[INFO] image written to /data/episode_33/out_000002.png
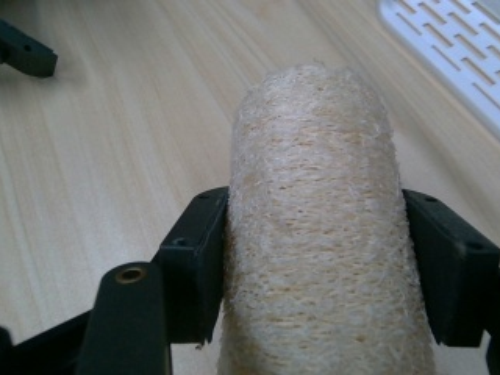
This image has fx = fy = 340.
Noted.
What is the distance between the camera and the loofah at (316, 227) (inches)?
2.3 in
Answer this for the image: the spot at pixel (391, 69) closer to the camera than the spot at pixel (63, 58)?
yes
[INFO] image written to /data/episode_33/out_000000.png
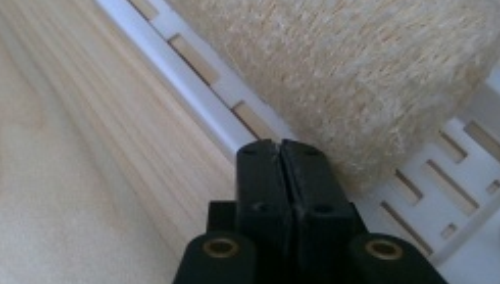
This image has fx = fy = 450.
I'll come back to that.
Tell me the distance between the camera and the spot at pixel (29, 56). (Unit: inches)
5.5 in
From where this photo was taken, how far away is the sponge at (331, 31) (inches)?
3.8 in
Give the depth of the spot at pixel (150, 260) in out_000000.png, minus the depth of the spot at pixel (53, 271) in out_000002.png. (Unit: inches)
-1.2 in
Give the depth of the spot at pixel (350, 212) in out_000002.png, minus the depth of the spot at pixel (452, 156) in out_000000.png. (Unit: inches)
-2.6 in
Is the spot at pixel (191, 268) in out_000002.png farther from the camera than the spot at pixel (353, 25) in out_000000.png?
no
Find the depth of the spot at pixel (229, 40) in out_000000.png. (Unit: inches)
4.5 in
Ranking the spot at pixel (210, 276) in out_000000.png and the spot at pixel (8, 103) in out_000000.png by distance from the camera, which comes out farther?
the spot at pixel (8, 103) in out_000000.png
